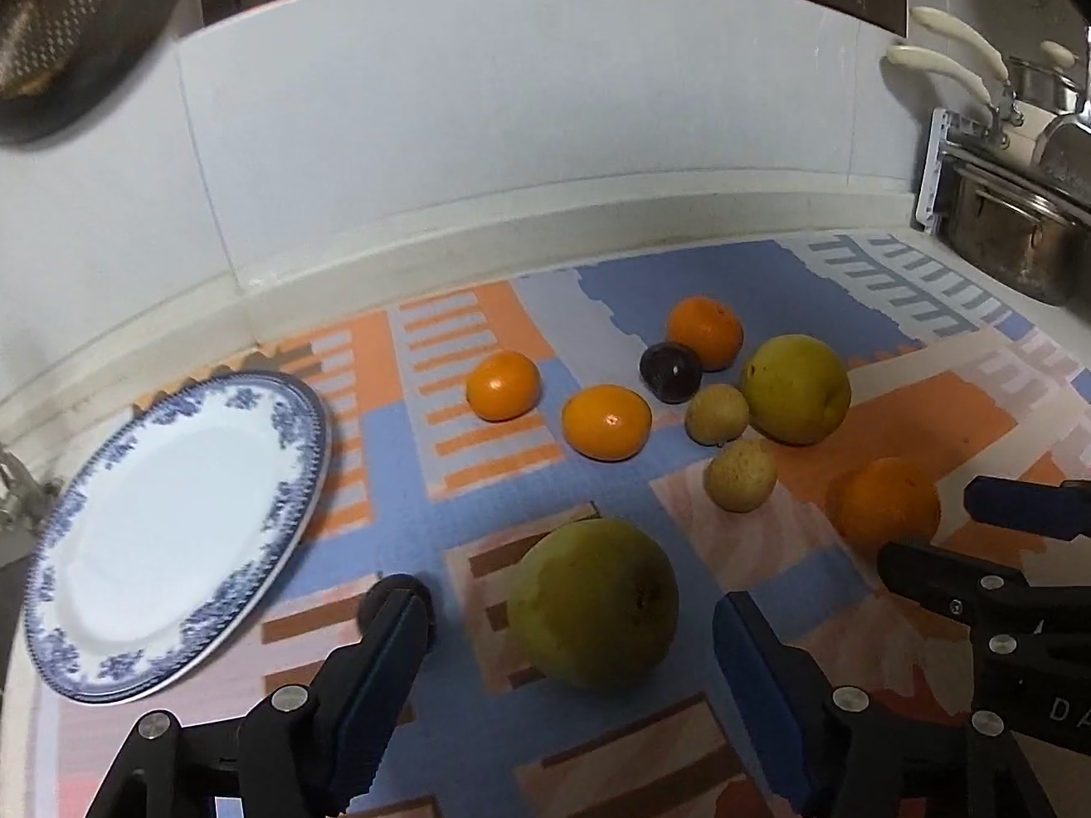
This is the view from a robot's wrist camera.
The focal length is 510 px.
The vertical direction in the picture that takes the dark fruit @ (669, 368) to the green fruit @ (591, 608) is down.
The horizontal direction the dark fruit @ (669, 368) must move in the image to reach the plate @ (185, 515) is left.
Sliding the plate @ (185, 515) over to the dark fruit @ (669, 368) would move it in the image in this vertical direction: up.
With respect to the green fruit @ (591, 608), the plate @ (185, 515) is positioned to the left in the frame.
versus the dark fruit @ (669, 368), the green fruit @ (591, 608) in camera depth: closer
